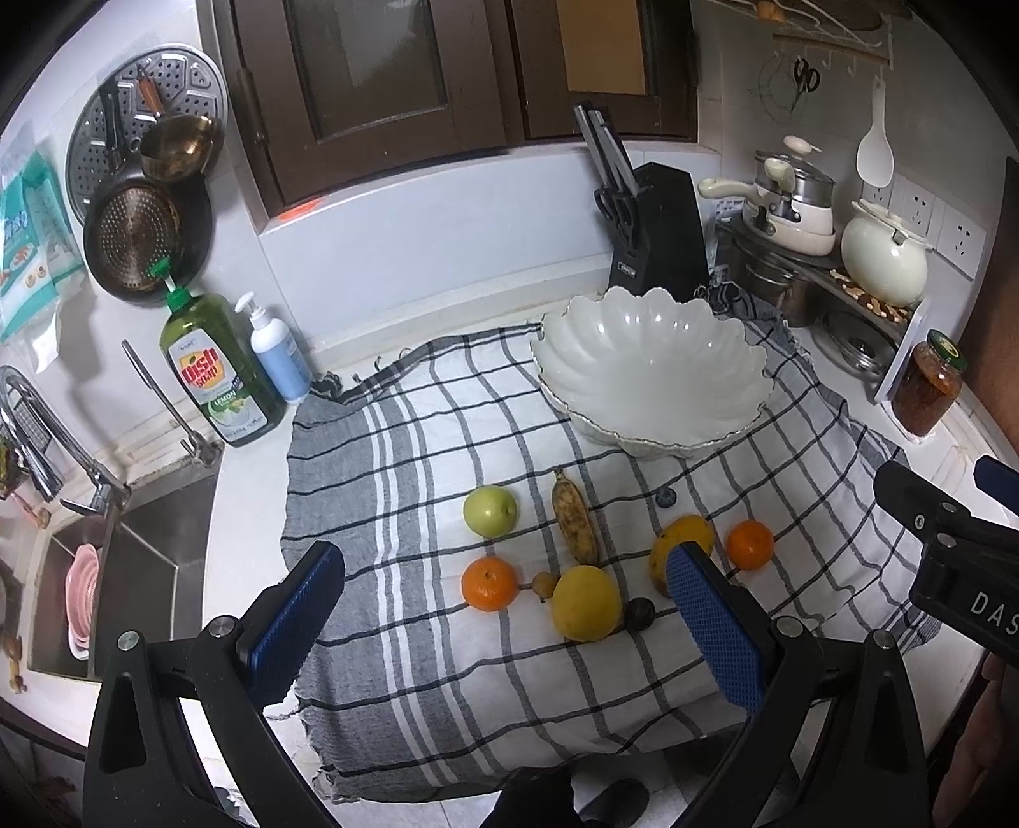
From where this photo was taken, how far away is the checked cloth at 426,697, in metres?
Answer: 0.266
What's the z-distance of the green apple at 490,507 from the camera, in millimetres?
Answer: 339
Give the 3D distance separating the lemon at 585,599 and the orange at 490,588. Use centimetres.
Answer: 7.7
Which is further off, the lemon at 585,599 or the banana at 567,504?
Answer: banana
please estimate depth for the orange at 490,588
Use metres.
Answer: 0.295
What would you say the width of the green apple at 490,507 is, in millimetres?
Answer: 49
